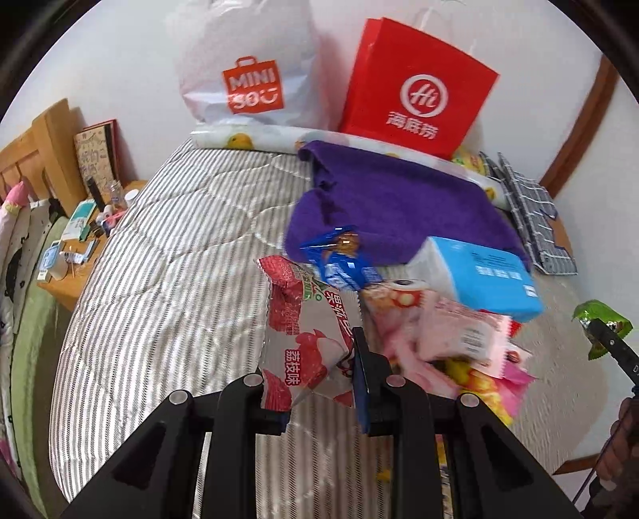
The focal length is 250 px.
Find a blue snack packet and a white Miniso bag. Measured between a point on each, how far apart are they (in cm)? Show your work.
Blue snack packet: at (340, 259), depth ≈ 20.6 cm
White Miniso bag: at (247, 68), depth ≈ 25.5 cm
Offset in the image plane ≈ 31.4 cm
Depth offset = 25.5 − 20.6 = 4.9 cm
Total distance = √(offset in the image plane² + depth offset²) = √(31.4² + 4.9²) = 31.8 cm
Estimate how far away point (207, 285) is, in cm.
20.1
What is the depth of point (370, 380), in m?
0.078
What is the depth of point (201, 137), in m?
0.314
